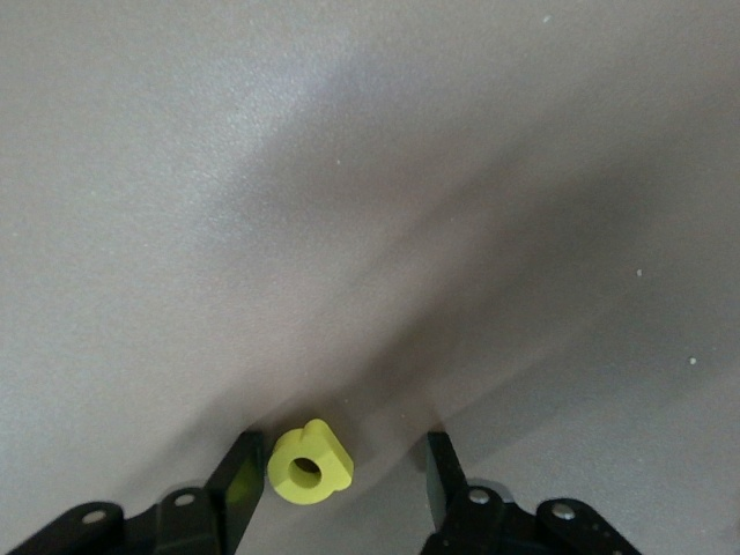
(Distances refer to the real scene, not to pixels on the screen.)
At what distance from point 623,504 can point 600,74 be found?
14.5 cm

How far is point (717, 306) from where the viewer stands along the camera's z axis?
141 mm

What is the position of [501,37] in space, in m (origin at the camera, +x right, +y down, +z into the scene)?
(0.035, -0.067, 0.122)

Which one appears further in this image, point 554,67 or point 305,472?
point 305,472

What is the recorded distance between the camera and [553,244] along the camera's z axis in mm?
136

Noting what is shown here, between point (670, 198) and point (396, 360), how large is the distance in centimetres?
9.6

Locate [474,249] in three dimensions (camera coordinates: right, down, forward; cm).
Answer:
(3.1, -1.0, 13.6)

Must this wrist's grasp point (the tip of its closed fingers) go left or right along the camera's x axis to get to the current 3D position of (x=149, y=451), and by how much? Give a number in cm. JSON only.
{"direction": "left", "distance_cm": 6.7}

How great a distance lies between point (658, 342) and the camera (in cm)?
14.4

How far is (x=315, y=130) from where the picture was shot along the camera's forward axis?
0.419 ft

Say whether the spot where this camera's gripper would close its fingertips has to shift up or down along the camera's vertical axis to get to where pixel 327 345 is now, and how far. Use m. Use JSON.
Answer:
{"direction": "up", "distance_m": 0.042}

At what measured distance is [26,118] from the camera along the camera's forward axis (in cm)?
12.6

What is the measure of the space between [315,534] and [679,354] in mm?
141

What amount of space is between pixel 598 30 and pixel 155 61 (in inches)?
4.80

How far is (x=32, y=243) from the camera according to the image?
13.6 cm

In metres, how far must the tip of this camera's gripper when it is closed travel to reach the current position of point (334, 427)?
0.018

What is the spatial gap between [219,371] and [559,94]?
13.3cm

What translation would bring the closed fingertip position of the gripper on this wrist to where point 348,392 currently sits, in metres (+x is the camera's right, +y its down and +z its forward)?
(0.002, -0.026, -0.016)

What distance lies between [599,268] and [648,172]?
31mm

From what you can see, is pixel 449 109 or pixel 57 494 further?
pixel 57 494

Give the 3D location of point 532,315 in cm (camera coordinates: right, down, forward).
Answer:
(5.0, 1.0, 14.2)

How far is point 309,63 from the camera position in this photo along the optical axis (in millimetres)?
123

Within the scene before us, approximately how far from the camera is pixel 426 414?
151mm

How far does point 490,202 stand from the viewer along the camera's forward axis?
0.133 m

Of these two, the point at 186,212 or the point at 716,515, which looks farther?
the point at 716,515
